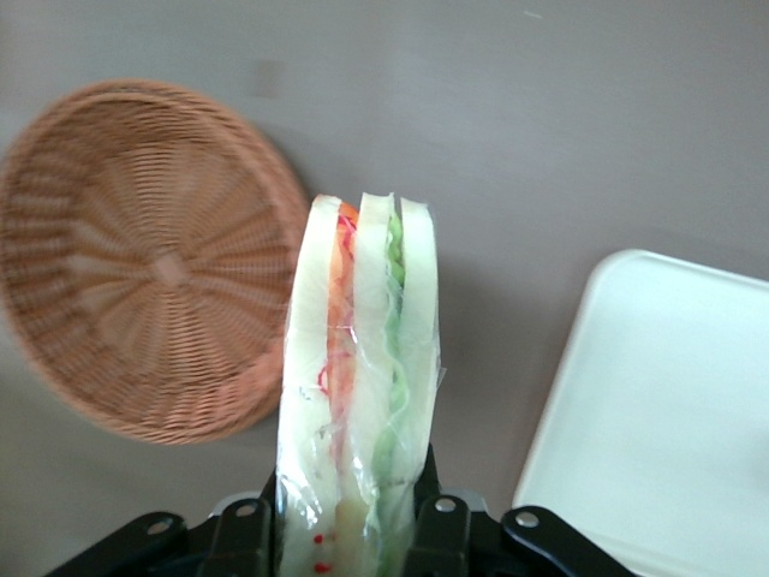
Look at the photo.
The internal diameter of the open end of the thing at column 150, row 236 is 26 cm.
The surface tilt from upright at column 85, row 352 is 34°.
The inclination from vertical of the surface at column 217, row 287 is 87°.
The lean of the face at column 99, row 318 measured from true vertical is 70°.
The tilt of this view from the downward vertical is 15°.
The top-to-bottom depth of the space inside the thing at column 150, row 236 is 5 cm.
